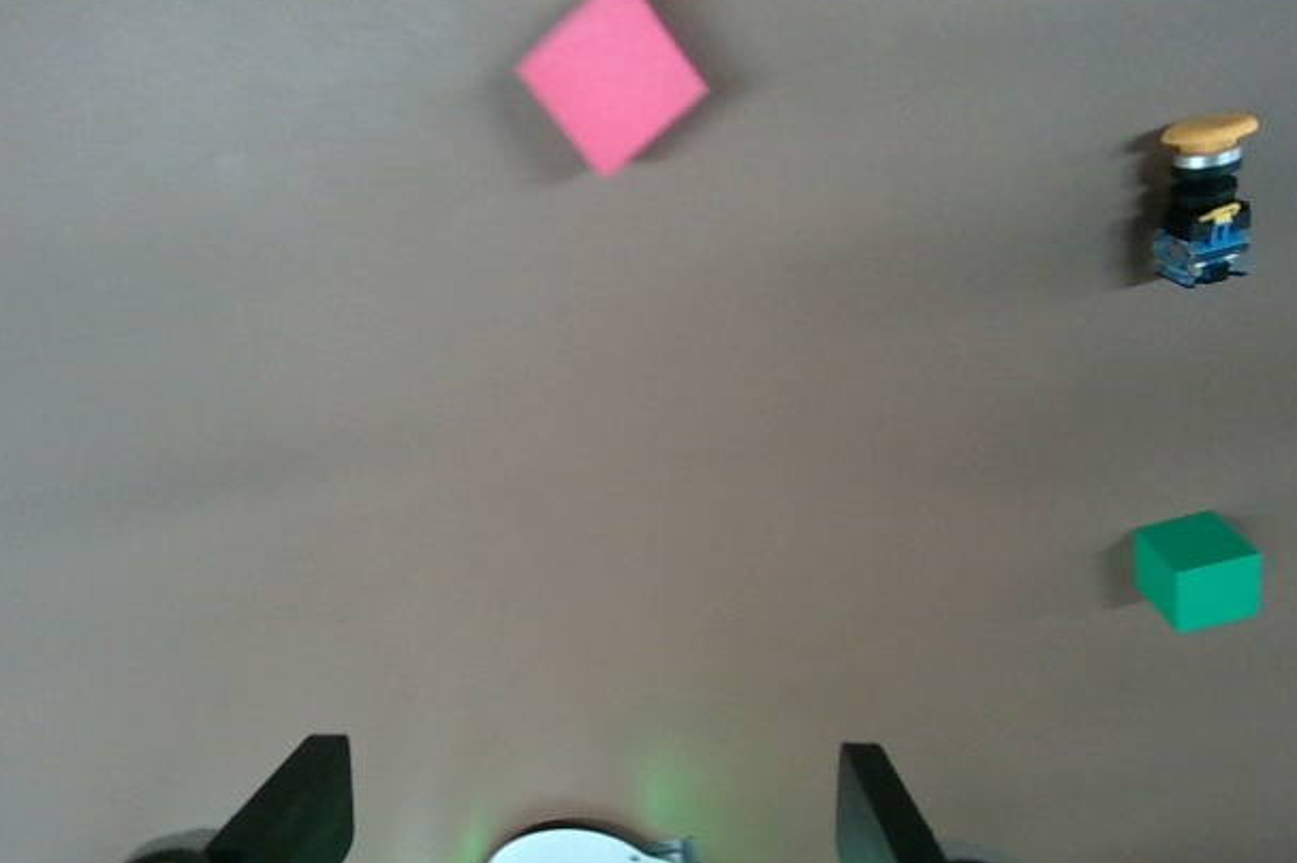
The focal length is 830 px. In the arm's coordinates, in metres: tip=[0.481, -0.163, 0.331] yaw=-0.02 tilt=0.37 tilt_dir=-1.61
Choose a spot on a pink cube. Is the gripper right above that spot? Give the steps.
Pink cube: pixel (610, 75)
Where the gripper would land: (629, 320)
Gap right in the picture ≈ -0.004 m
Gap up in the picture ≈ 0.126 m
Picture right, in the arm's axes = (cos(yaw), sin(yaw)) = (cos(-0.02), sin(-0.02)) = (1.000, -0.020)
Picture up, in the arm's axes = (-sin(yaw), cos(yaw)) = (0.020, 1.000)
Move = gap right · picture right + gap up · picture up = -0.004 · (1.000, -0.020) + 0.126 · (0.020, 1.000) = (-0.001, 0.126) m
Target = tip + move = (0.481, -0.163) + (-0.001, 0.126) = (0.480, -0.037) m
Distance to move = √((-0.001)² + 0.126²) = 0.126 m
Lined up (within 0.02 m)? 0.126 ≥ 0.02, so no
